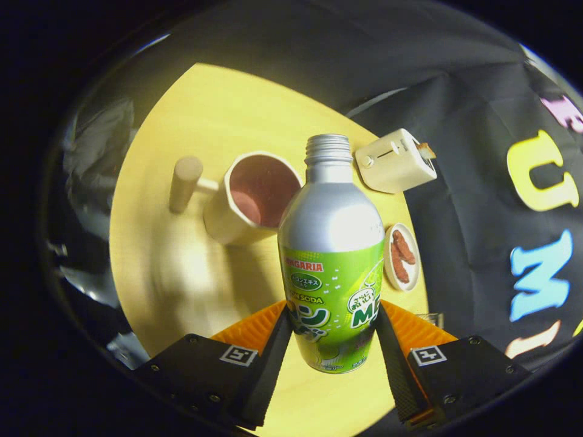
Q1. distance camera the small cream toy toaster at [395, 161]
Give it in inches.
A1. About 15.7 inches

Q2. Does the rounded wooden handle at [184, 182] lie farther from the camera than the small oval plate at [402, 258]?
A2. No

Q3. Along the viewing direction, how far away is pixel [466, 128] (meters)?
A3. About 0.481 meters

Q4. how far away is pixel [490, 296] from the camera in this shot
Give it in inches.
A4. About 14.4 inches

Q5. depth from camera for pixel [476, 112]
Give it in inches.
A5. About 16.8 inches

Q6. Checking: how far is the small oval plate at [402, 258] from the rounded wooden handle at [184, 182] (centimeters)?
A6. About 50.4 centimeters

